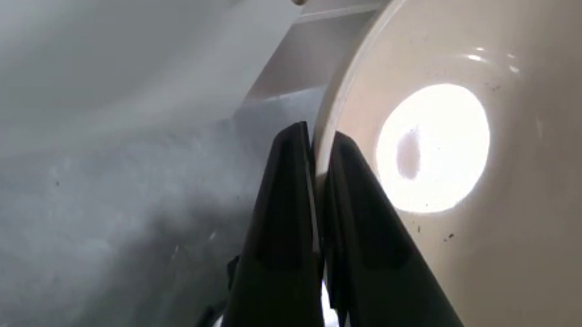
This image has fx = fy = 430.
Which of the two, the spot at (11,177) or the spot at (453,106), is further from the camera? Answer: the spot at (11,177)
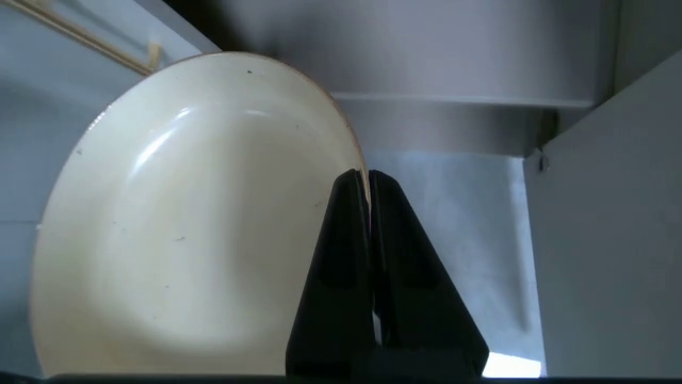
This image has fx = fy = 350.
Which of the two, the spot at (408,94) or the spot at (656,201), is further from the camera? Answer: the spot at (408,94)
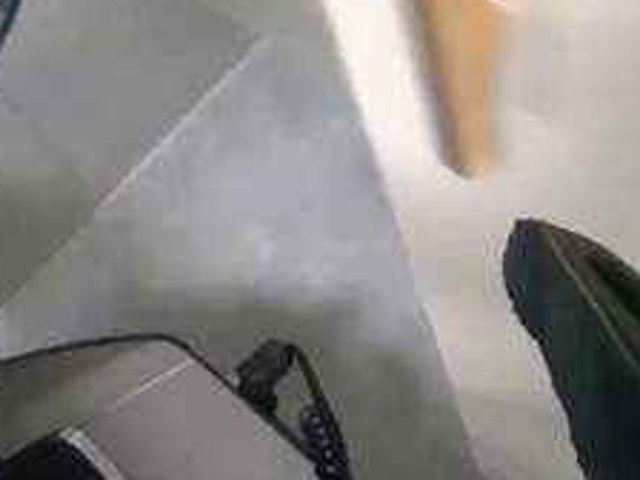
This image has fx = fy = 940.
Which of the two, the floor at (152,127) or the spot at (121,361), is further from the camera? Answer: the floor at (152,127)
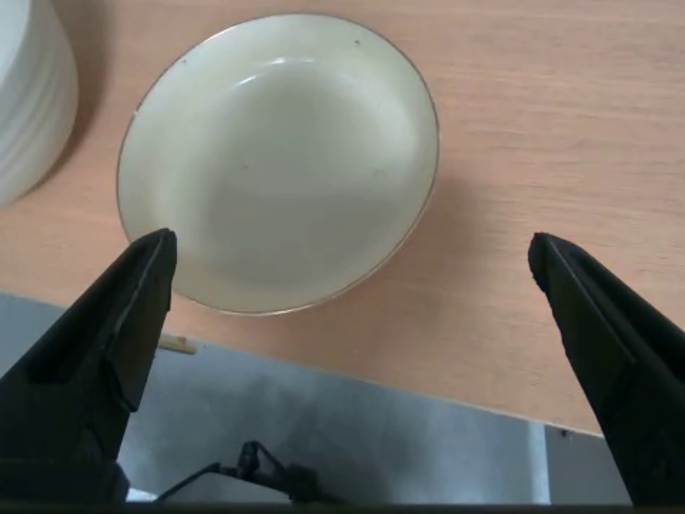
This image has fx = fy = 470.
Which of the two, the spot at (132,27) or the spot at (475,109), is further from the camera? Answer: the spot at (132,27)
